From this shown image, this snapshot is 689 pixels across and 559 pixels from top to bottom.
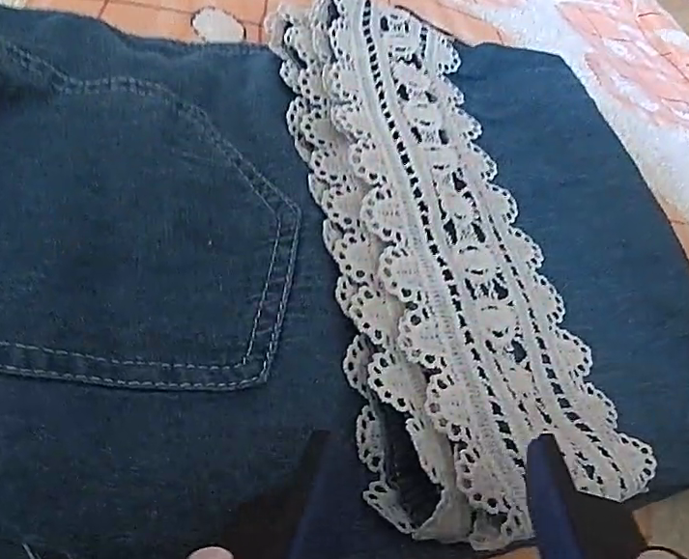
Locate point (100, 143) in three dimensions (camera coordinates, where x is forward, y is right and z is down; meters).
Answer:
(0.150, -0.067, -0.037)

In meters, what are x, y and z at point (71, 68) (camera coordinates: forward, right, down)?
(0.159, -0.085, -0.064)

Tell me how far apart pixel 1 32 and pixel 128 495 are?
0.446 ft

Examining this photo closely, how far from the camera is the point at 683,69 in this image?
461mm

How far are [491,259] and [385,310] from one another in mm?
44

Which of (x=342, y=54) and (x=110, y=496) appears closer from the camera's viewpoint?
(x=110, y=496)

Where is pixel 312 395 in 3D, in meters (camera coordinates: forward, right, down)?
(0.142, -0.008, 0.028)

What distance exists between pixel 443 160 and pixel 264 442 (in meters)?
0.112

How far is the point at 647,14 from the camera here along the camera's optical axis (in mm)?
514

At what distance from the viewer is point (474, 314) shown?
0.538ft

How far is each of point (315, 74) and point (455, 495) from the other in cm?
14.5

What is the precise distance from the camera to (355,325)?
158 mm

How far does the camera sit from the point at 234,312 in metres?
0.144

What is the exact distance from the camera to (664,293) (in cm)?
21.9

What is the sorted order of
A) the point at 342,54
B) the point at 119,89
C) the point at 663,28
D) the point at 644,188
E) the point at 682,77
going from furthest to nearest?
1. the point at 663,28
2. the point at 682,77
3. the point at 644,188
4. the point at 342,54
5. the point at 119,89

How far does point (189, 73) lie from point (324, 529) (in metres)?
0.156

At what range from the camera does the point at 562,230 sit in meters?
0.214

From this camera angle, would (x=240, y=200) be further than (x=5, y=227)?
Yes

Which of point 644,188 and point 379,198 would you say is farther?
point 644,188

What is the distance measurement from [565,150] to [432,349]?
0.149 metres

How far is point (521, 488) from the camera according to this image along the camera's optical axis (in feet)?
0.448

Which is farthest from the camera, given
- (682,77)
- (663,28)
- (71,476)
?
(663,28)

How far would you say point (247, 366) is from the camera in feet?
0.451
